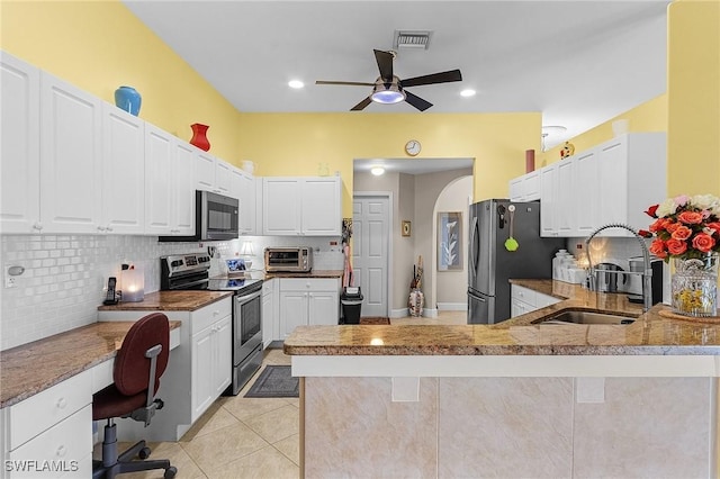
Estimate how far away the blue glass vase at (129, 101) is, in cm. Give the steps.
Endpoints: (131, 87), (131, 114)
Physical span ≈ 18.3 cm
Apparent span = 114 - 87 = 27 px
Focal length ≈ 380 px
Distance = focal length · physical span / apparent span = 380 · 18.3 / 27 = 257.6 cm
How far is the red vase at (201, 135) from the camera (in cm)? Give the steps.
Endpoints: (200, 123), (200, 149)
Physical span ≈ 24.7 cm
Apparent span = 149 - 123 = 26 px
Distance = focal length · physical span / apparent span = 380 · 24.7 / 26 = 361.0 cm
